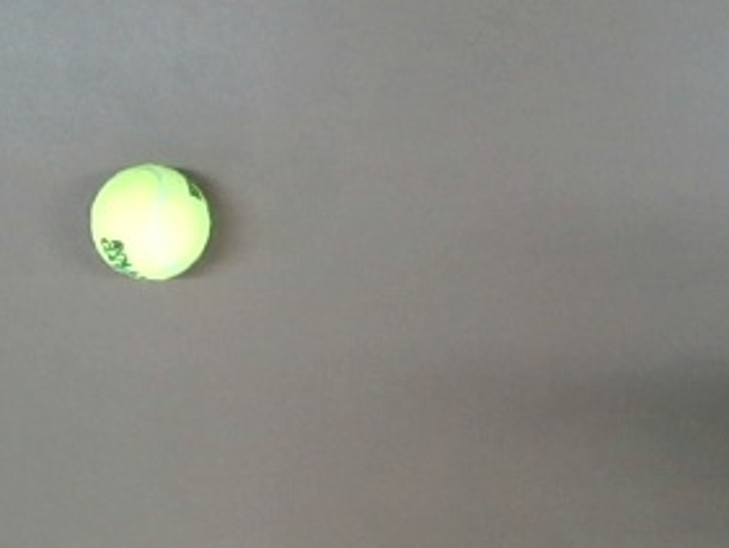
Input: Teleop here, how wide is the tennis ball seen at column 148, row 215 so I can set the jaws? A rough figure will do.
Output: About 0.07 m
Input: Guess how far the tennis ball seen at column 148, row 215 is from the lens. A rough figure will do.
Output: About 0.56 m
